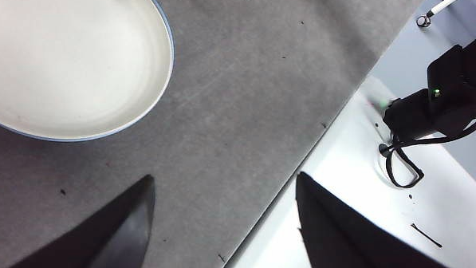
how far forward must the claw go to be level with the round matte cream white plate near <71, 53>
Roughly 0.222 meters.
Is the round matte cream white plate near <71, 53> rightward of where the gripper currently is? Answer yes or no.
No.
